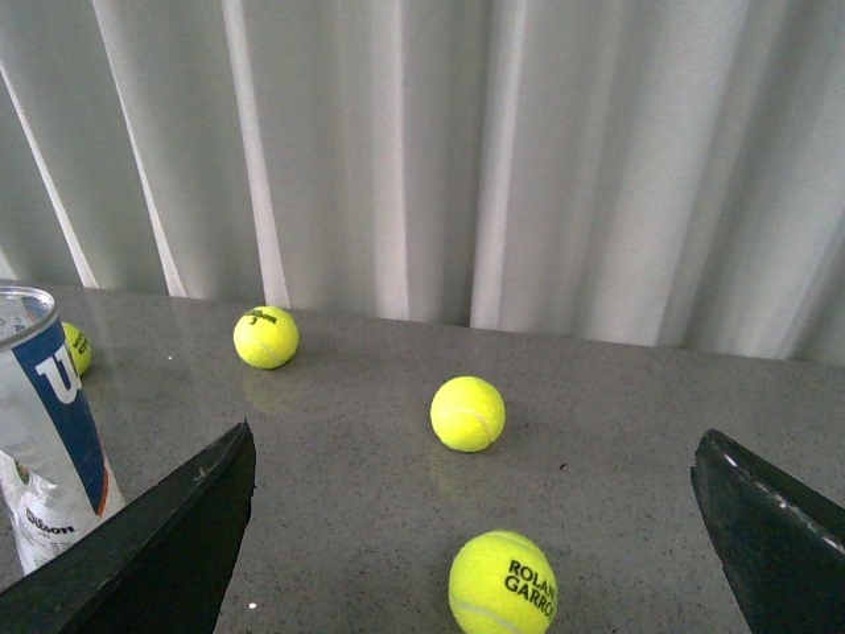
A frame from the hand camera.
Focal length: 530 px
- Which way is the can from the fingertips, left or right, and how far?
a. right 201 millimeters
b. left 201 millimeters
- b
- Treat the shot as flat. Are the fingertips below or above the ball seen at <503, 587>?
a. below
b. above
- b
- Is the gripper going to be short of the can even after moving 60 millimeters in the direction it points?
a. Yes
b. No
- a
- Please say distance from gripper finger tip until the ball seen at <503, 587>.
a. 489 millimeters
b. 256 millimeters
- b
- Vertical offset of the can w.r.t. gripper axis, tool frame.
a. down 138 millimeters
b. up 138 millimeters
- a
